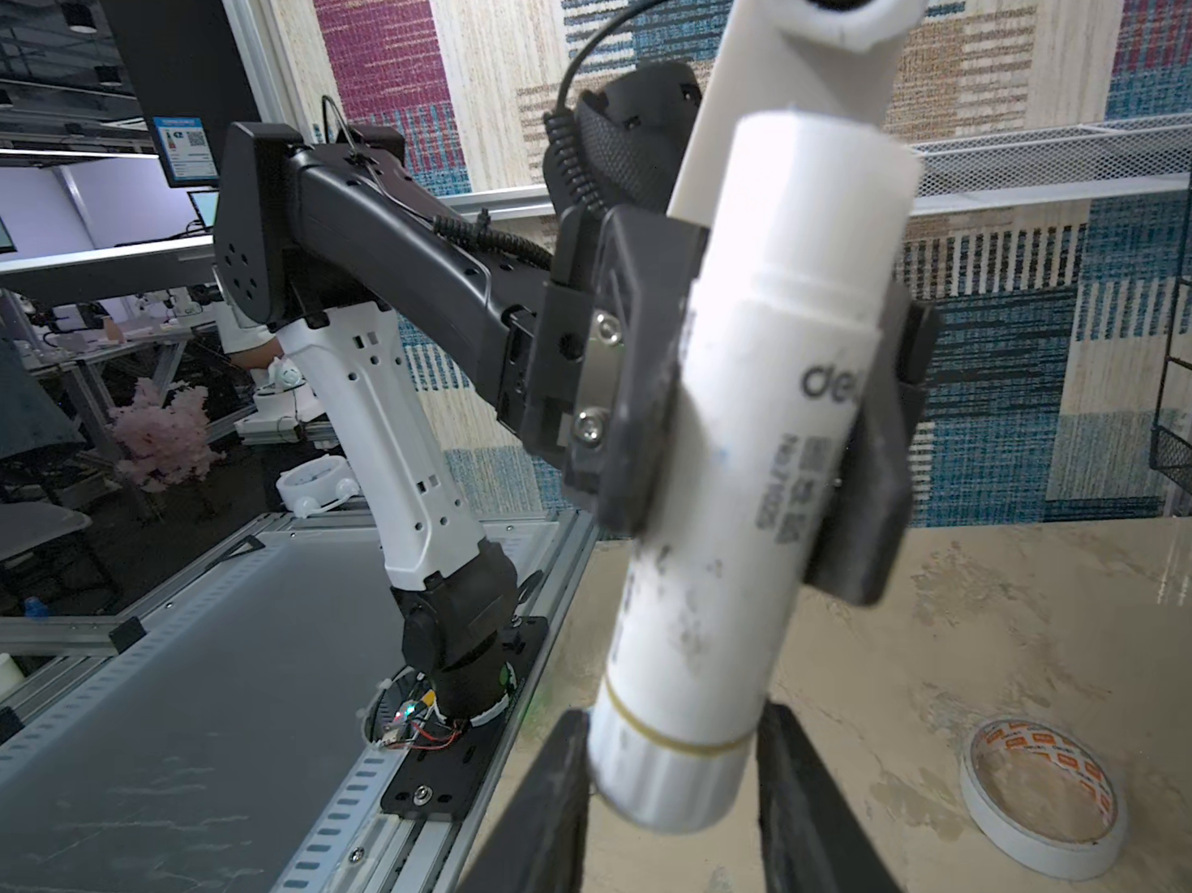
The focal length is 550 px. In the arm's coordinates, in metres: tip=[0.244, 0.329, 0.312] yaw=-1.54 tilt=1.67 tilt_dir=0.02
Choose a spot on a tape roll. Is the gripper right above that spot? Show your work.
Tape roll: pixel (1040, 792)
Spot straight below the gripper: (670, 743)
Gap right in the image ~ 0.227 m
Gap up in the image ~ 0.190 m, ignoring height (the point only appears below the landing spot because of the viewpoint)
Image right, in the arm's axes = (cos(yaw), sin(yaw)) = (cos(-1.54), sin(-1.54)) = (0.031, -1.000)
Image up, in the arm's axes = (-sin(yaw), cos(yaw)) = (1.000, 0.031)
Move = gap right * image right + gap up * image up = 0.227 * (0.031, -1.000) + 0.190 * (1.000, 0.031) = (0.197, -0.221) m
New position = tip + move = (0.244, 0.329) + (0.197, -0.221) = (0.441, 0.108) m
Length of the move = sqrt(0.197**2 + (-0.221)**2) = 0.296 m
Lined up (within 0.02 m)? 0.296 >= 0.02, so no
